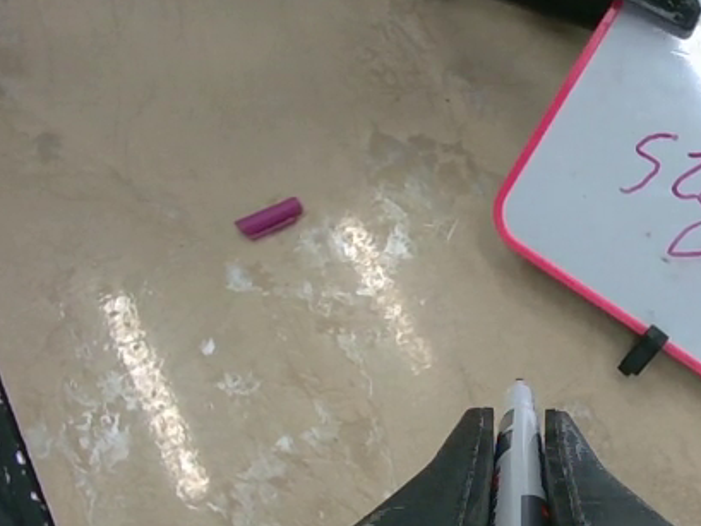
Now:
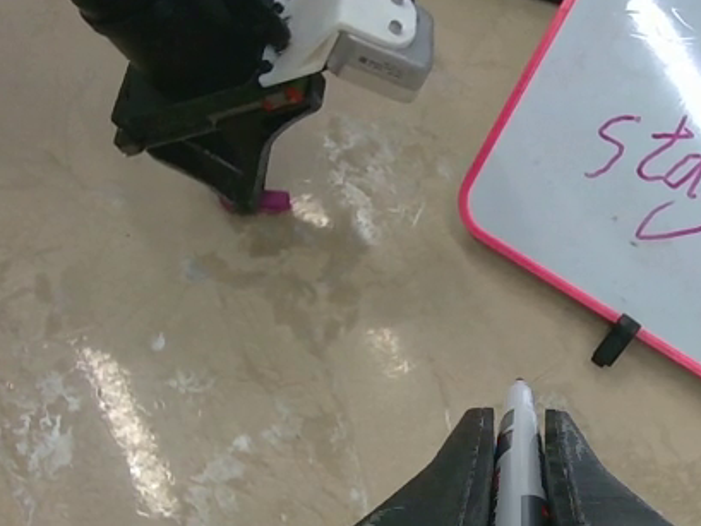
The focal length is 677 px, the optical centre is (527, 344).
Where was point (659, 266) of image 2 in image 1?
[681, 285]
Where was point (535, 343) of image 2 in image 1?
[561, 356]
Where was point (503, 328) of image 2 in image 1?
[530, 340]
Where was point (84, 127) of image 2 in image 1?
[143, 143]
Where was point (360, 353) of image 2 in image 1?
[395, 362]
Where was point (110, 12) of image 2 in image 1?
moved
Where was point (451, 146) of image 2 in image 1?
[485, 164]
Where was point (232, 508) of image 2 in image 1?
[274, 504]
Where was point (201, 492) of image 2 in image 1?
[246, 489]
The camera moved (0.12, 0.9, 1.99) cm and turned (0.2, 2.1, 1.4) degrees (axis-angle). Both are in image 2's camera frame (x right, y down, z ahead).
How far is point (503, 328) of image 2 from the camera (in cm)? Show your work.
In image 1: (530, 340)
Lens distortion: small
With the camera's turn undone = (530, 340) rotated by (-0.2, -2.1, -1.4) degrees = (505, 343)
Parallax in y = 343 - 328 = 15 px
Pixels from centre = 343 - 344 = -1 px
Depth = (focal length · move down - pixels from centre · move ahead) / parallax = (677 · 0.9 - (-1) · 1.99) / 15 = (609.3 - (-1.99)) / 15 = 611.29 / 15 = 40.8 cm
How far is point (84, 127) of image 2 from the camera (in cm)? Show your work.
In image 1: (143, 143)
Lens distortion: too large to triangulate
Estimated depth ≈ 41.8 cm
